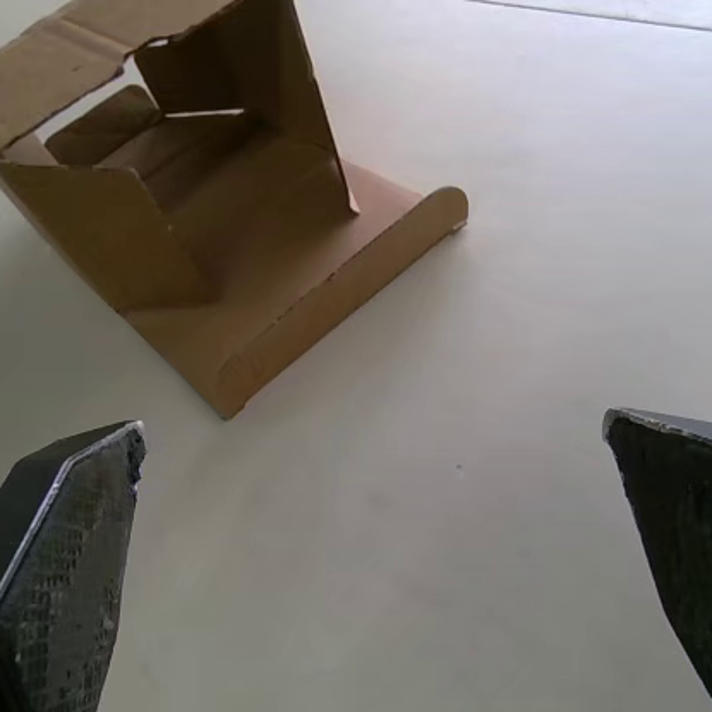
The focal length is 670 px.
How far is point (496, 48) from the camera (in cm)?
26.8
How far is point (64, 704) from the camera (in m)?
0.07
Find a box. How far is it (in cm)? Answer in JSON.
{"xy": [189, 189], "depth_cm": 26.5}
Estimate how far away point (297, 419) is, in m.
0.19
